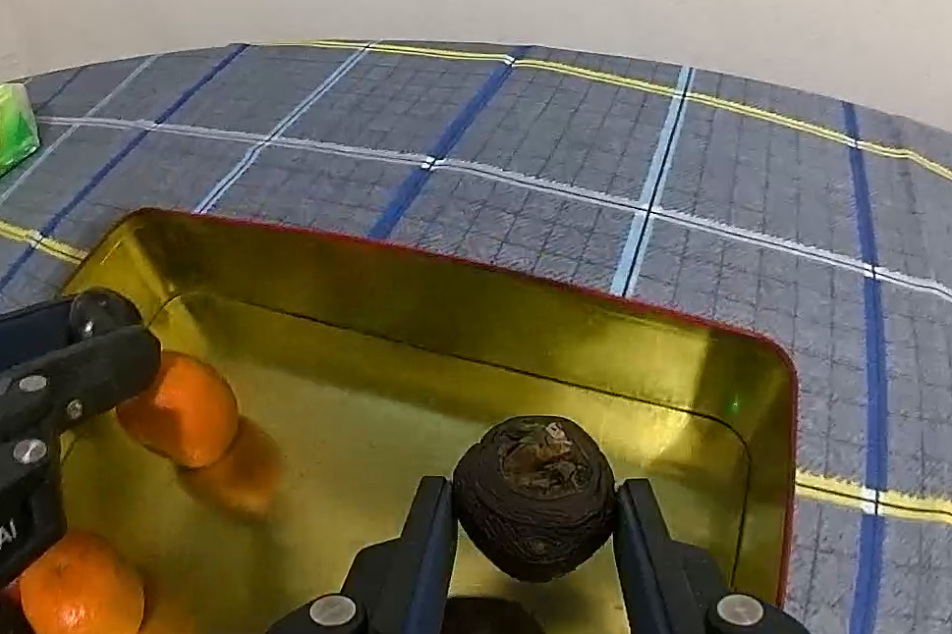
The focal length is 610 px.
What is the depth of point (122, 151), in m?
0.306
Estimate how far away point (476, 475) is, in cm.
11.4
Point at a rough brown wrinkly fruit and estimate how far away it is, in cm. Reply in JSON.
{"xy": [536, 497], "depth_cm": 11.2}
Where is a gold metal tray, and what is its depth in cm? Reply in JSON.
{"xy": [761, 422], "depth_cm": 16.4}
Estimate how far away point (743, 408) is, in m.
0.173
